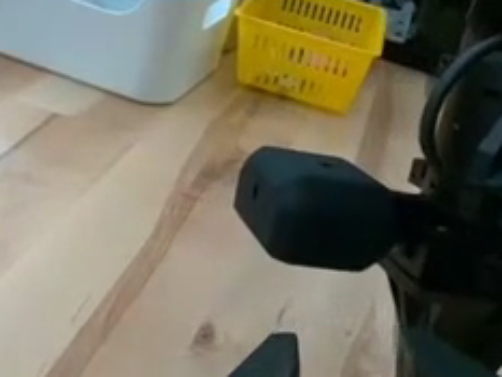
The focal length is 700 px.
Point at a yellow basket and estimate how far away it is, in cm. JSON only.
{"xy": [285, 44], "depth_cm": 52.1}
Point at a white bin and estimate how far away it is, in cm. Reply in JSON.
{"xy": [70, 22], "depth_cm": 45.9}
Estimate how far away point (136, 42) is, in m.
0.45
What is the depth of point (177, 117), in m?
0.48
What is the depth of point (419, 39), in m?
0.70
